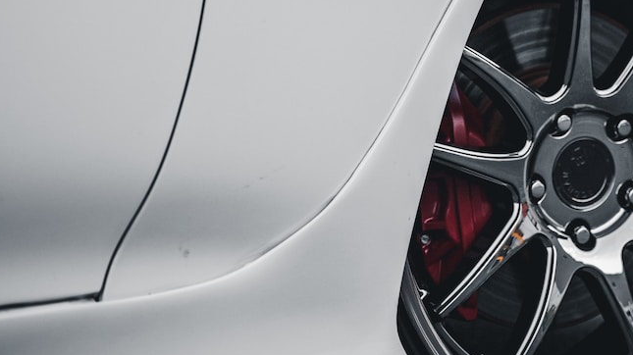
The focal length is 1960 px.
sensor-to-wheel spoke at <543, 310> distance: 5.9 ft.
camera-to-red brake caliper at <453, 201> distance: 6.0 ft.
measured depth of the surface at <360, 118>: 5.4 ft.
measured depth of the surface at <294, 156>: 5.3 ft.
